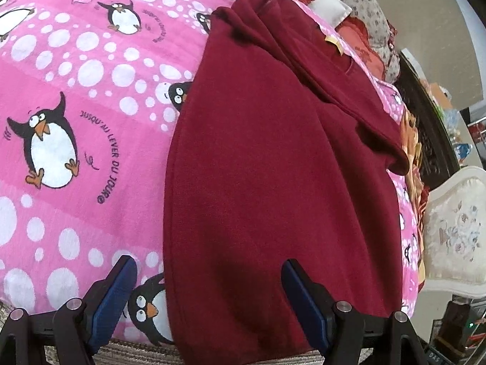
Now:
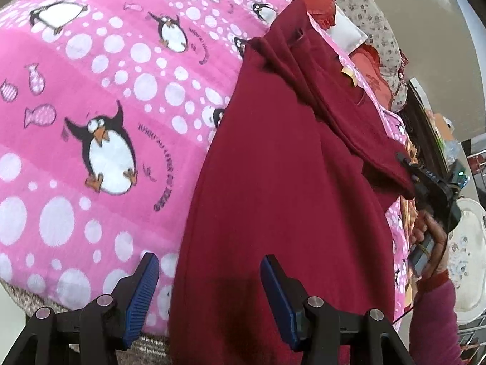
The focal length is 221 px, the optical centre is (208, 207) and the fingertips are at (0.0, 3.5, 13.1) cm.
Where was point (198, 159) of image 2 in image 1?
[149, 140]
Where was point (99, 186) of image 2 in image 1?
[39, 181]
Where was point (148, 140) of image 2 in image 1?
[92, 127]
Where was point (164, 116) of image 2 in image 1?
[110, 100]
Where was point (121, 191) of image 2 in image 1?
[62, 184]
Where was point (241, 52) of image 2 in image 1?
[205, 26]
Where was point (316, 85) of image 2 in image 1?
[292, 50]
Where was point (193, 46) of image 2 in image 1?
[147, 26]
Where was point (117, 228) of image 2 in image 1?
[60, 224]
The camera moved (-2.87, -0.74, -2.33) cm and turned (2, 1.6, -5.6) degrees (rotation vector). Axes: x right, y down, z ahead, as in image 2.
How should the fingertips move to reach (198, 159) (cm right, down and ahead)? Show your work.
Match in image 1: (149, 140)
Lens distortion: small
Corrected for the turn = (149, 140) rotated by (-2, -1.6, 5.6) degrees = (149, 142)
Shift in x = 149 - 198 = -49 px
Pixels from centre = 149 - 208 = -59 px
Depth = (focal length * move right - pixels from centre * move ahead) / shift = (221 * (-2.87) - (-59) * (-2.33)) / (-49) = (-634.27 - 137.47) / (-49) = -771.74 / (-49) = 15.7 cm
Right of the camera = (x - centre x) * depth / focal length = (198 - 208) * 15.7 / 221 = -0.7 cm
Down from the camera = (y - centre y) * depth / focal length = (159 - 207) * 15.7 / 221 = -3.4 cm
From the fingertips = (right, down, depth) - fingertips = (-0.7, -3.4, 15.7) - (0.0, 3.5, 13.1) = (-0.7, -6.9, 2.6) cm
If I closed now, would that point be between the fingertips? no
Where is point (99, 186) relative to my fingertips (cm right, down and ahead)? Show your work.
Match in image 1: (39, 181)
Lens distortion: too large to triangulate
Estimated depth: about 11.1 cm
Right of the camera: about -6.0 cm
Down from the camera: about -1.2 cm
From the fingertips = (right, down, depth) - fingertips = (-6.0, -1.2, 11.1) - (0.0, 3.5, 13.1) = (-6.0, -4.7, -2.0) cm
If I closed now, would that point be between the fingertips? no
